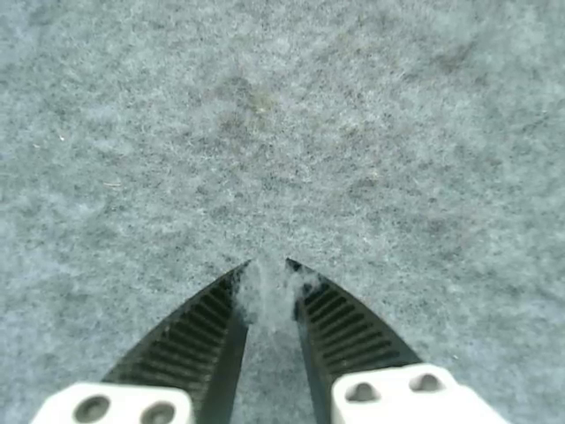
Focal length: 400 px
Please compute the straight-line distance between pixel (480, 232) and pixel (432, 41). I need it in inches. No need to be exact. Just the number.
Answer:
3
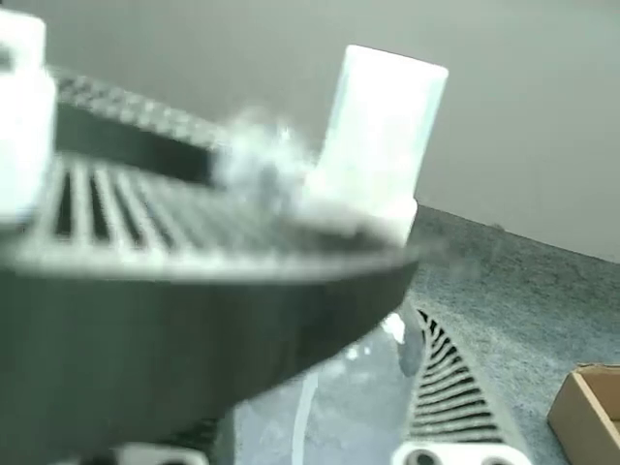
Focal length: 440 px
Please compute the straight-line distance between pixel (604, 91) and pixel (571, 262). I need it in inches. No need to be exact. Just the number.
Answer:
6
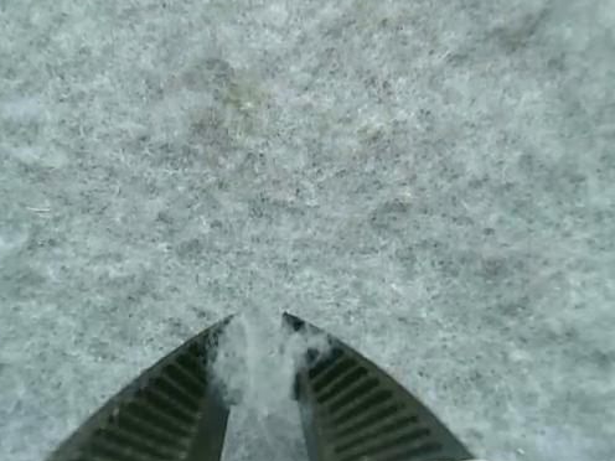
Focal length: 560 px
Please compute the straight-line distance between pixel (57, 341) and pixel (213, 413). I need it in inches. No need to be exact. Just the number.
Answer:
2
